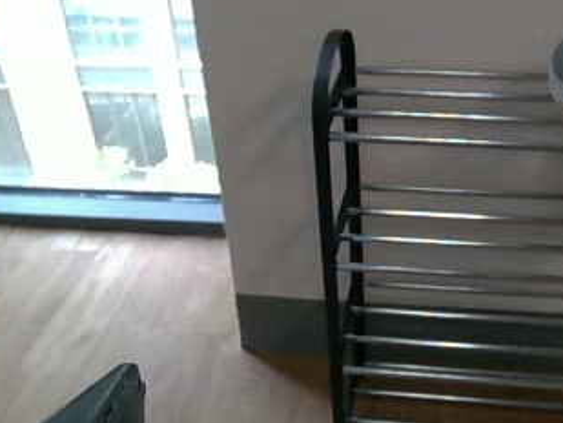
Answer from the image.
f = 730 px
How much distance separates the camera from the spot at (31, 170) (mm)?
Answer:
1658 millimeters
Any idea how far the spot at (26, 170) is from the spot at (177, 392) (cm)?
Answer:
74.8 centimeters
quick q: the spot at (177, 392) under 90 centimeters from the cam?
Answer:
No
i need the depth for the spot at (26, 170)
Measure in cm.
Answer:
166.2 centimeters
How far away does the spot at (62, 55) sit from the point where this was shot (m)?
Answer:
1.493 meters
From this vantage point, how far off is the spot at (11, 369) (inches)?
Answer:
48.3 inches
